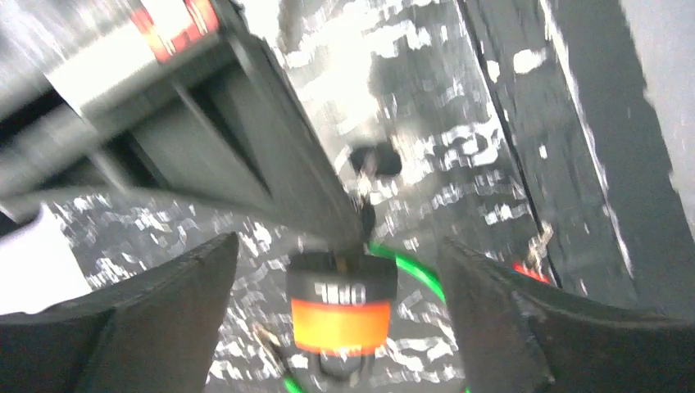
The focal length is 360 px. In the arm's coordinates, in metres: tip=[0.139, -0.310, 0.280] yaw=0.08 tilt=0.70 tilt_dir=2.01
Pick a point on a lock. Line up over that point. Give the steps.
Lock: at (341, 286)
Spot straight below the gripper: (335, 241)
Offset right in the image: about 0.007 m
Offset up in the image: about -0.014 m
Image right, in the arm's axes = (cos(yaw), sin(yaw)) = (cos(0.08), sin(0.08)) = (0.997, 0.080)
Image up, in the arm's axes = (-sin(yaw), cos(yaw)) = (-0.080, 0.997)
Move = offset right * image right + offset up * image up = 0.007 * (0.997, 0.080) + (-0.014) * (-0.080, 0.997) = (0.008, -0.013) m
Goal = tip + move = (0.139, -0.310) + (0.008, -0.013) = (0.147, -0.323) m
Length of the move = sqrt(0.008^2 + (-0.013)^2) = 0.015 m
Lined up before the move (within 0.02 m)? 0.015 < 0.02, so yes
